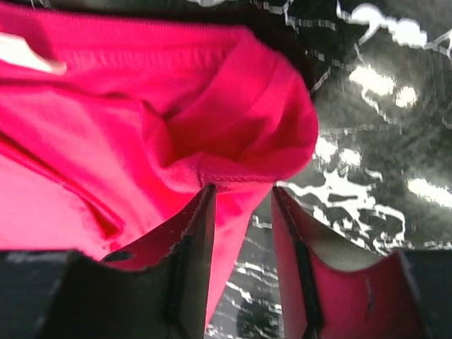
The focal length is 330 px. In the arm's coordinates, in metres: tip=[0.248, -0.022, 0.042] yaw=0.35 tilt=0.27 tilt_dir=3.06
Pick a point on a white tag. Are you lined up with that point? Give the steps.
White tag: at (11, 49)
Where the gripper would land: (247, 179)
Gap right in the image ≈ -0.105 m
Gap up in the image ≈ 0.052 m
Image right, in the arm's axes = (cos(yaw), sin(yaw)) = (cos(0.35), sin(0.35)) = (0.939, 0.343)
Image up, in the arm's axes = (-sin(yaw), cos(yaw)) = (-0.343, 0.939)
Move = gap right · image right + gap up · image up = -0.105 · (0.939, 0.343) + 0.052 · (-0.343, 0.939) = (-0.116, 0.013) m
Goal = tip + move = (0.248, -0.022) + (-0.116, 0.013) = (0.132, -0.009) m
Length of the move = √((-0.116)² + 0.013²) = 0.117 m
Lined up (within 0.02 m)? 0.117 ≥ 0.02, so no
